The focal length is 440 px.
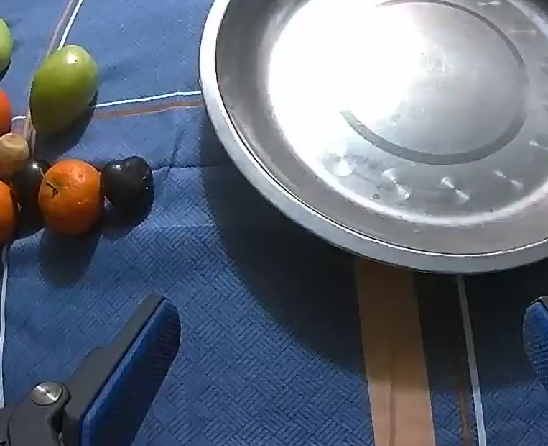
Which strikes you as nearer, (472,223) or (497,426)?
(497,426)

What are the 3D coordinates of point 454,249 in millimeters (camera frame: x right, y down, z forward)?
(70, 12, 162)

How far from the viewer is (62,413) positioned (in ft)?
0.239

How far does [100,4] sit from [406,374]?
0.297 metres

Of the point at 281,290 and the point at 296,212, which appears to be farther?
the point at 281,290

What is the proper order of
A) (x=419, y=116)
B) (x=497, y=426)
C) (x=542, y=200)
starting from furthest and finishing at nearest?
(x=419, y=116), (x=542, y=200), (x=497, y=426)

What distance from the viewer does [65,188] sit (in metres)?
0.194

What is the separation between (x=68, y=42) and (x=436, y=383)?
11.71 inches

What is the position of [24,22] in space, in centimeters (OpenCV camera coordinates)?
(-20.5, -14.7, 28.1)

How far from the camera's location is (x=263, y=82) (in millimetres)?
219

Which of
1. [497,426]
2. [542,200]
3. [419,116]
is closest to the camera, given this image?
[497,426]

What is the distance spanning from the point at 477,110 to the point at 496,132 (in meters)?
0.016

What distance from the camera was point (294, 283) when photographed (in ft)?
0.621

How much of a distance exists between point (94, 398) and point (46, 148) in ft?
0.664

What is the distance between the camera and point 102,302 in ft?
0.659

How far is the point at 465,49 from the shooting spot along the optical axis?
215mm

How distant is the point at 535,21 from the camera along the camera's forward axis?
21.1 centimetres

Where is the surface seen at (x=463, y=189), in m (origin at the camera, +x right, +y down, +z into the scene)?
(0.087, -0.015, 0.190)

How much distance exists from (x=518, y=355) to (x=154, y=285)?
6.47 inches

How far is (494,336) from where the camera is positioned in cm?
16.7

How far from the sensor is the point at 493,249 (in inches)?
6.10

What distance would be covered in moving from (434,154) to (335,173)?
0.049 meters

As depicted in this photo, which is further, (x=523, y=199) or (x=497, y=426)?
(x=523, y=199)
